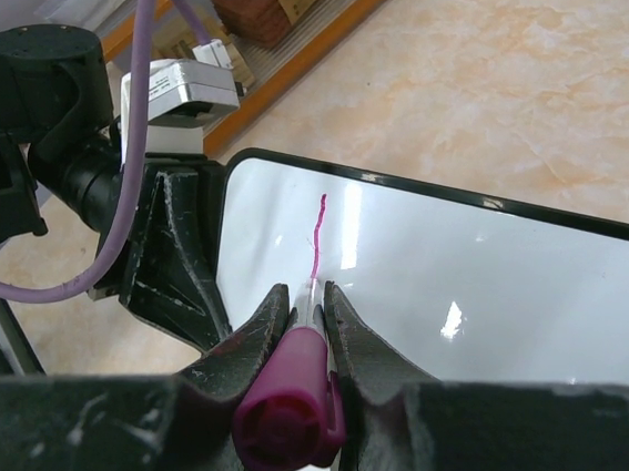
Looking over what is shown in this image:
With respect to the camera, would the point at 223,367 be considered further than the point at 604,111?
No

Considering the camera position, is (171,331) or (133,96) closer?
(133,96)

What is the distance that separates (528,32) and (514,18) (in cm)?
3.0

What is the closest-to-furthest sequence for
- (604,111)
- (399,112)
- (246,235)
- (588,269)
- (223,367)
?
(223,367) < (588,269) < (246,235) < (604,111) < (399,112)

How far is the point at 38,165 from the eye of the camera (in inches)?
11.30

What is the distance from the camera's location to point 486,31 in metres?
0.469

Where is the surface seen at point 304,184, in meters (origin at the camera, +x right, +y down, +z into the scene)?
(-0.005, -0.026, 0.222)

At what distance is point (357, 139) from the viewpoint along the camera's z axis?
1.535ft

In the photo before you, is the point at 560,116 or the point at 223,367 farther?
the point at 560,116

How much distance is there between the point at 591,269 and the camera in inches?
5.97

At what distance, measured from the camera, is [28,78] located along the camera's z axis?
246mm

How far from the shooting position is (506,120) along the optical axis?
409mm

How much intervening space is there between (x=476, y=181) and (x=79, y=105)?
31.9cm

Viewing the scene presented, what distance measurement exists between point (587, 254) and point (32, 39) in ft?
1.015

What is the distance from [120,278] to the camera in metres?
0.270

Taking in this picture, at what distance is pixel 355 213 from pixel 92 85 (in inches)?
7.33

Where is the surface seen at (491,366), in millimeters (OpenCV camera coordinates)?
(72, 53, 175)

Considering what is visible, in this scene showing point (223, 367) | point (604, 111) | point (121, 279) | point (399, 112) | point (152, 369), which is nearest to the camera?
point (223, 367)

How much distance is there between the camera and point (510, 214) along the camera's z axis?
6.51 inches

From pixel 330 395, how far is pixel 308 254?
5.73 inches

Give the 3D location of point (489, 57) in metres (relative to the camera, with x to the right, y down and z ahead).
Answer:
(0.184, -0.188, 0.451)

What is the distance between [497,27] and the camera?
466mm

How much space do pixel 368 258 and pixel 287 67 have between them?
39.7cm
